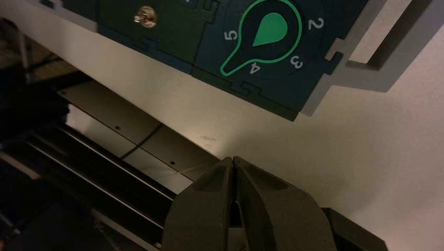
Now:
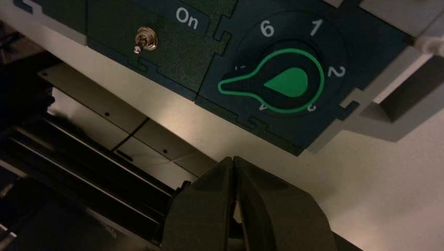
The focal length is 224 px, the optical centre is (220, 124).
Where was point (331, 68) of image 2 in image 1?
[310, 21]
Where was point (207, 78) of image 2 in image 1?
[201, 47]
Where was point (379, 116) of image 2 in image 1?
[364, 66]
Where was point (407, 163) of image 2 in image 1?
[415, 143]
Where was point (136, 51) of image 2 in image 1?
[136, 20]
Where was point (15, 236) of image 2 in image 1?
[18, 233]
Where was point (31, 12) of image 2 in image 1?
[53, 8]
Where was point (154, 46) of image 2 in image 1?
[153, 23]
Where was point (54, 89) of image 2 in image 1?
[71, 105]
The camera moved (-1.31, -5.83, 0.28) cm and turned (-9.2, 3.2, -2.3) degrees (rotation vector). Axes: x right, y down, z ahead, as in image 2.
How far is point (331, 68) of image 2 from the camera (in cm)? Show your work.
In image 1: (310, 21)
Lens distortion: small
Without the rotation = (310, 21) rotated by (9.2, -3.2, 2.3) degrees = (308, -20)
Shift in y = -20 - 68 = -88 px
Pixels from centre = -20 - 124 = -144 px
Depth = (focal length * move down - pixels from centre * move ahead) / shift = (224 * (-5.83) - (-144) * 0.28) / (-88) = (-1305.92 - (-40.32)) / (-88) = -1265.6 / (-88) = 14.4 cm
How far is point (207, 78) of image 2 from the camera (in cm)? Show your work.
In image 1: (201, 47)
Lens distortion: small
Without the rotation = (201, 47) rotated by (9.2, -3.2, 2.3) degrees = (191, 2)
Shift in y = 2 - 78 = -76 px
Pixels from centre = 2 - 124 = -122 px
Depth = (focal length * move down - pixels from centre * move ahead) / shift = (224 * (-5.83) - (-122) * 0.28) / (-76) = (-1305.92 - (-34.16)) / (-76) = -1271.76 / (-76) = 16.7 cm
